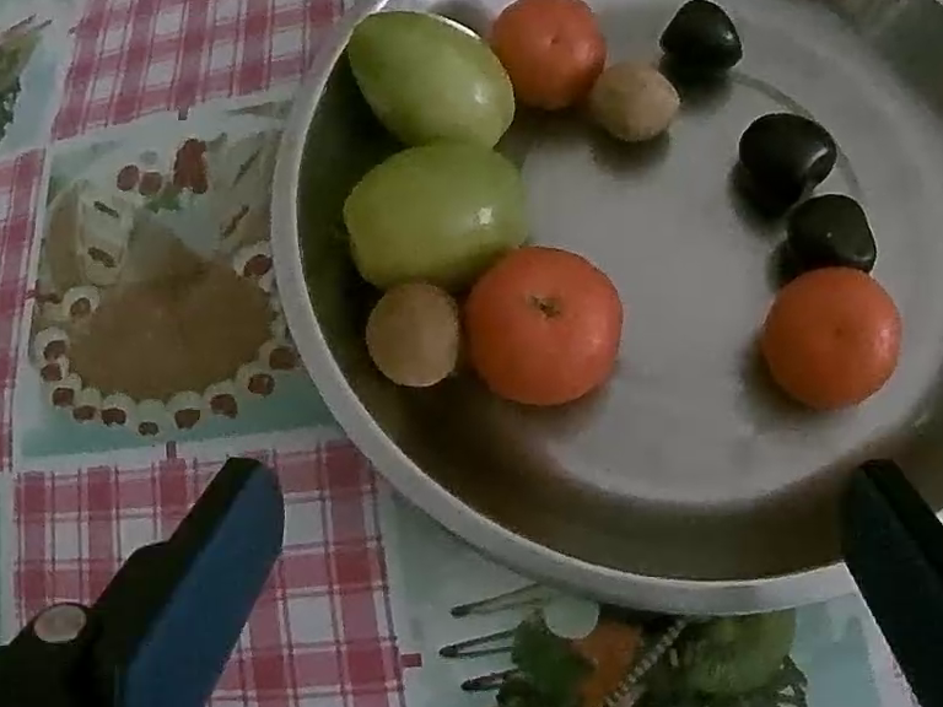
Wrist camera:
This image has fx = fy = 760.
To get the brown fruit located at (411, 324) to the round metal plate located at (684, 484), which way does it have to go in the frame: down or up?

down

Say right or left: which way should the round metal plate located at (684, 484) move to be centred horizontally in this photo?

left

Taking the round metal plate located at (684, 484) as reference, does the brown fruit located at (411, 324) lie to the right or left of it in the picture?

left

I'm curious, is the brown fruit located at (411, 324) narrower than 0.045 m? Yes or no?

yes

